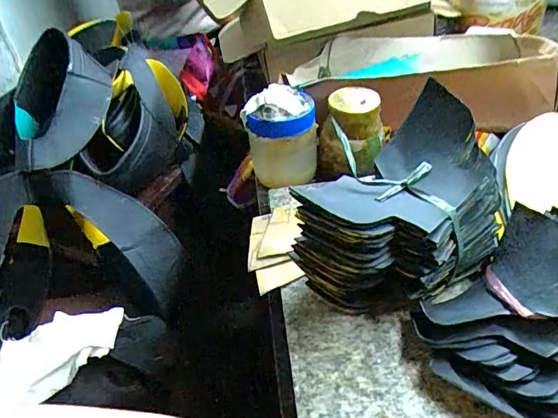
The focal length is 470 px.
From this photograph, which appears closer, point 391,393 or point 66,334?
point 391,393

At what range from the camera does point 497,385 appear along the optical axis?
293 mm

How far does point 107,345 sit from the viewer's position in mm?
559

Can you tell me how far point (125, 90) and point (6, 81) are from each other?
0.293 m

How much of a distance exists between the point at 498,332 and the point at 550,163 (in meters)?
0.200

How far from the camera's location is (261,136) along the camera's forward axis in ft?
1.595

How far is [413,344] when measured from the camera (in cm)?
33.6

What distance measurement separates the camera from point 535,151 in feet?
1.436

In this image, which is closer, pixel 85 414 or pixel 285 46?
pixel 85 414

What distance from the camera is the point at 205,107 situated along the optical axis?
3.736 ft

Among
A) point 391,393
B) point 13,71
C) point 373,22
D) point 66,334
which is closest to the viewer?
point 391,393

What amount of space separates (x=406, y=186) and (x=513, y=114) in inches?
9.65

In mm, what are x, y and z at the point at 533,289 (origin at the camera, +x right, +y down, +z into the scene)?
(174, 55, 319)

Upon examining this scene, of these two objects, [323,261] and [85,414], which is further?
[323,261]

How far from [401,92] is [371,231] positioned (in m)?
0.257

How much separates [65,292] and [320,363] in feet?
1.949

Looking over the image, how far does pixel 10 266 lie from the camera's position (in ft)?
2.509

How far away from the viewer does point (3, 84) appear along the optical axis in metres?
1.007

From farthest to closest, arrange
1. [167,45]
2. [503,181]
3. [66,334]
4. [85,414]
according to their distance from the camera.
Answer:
[167,45]
[66,334]
[503,181]
[85,414]

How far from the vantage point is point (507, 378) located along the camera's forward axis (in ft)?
0.965

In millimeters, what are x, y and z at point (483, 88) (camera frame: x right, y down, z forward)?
(220, -129, 500)

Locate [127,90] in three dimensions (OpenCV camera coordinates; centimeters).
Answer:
(-30.3, -23.6, 93.0)

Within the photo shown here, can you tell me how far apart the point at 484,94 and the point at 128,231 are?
1.605 ft
